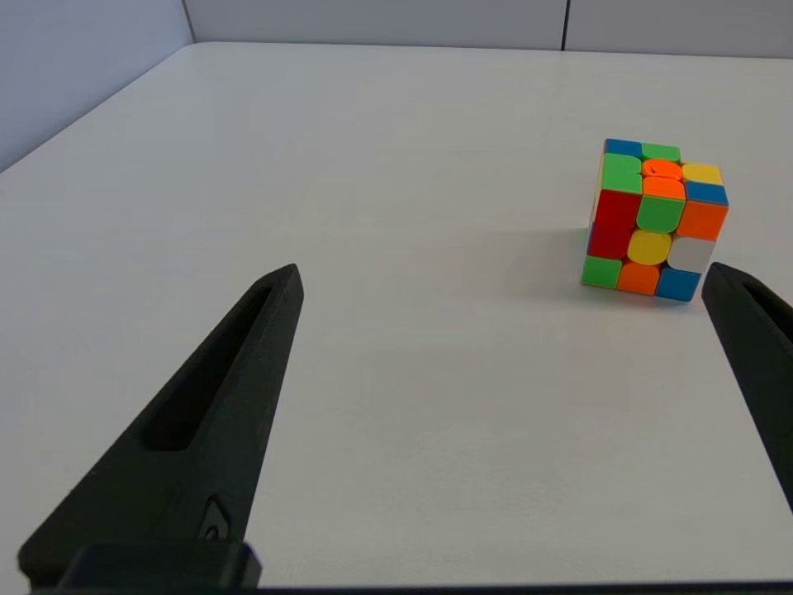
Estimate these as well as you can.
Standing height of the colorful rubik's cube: 6 centimetres
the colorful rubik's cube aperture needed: 6 centimetres
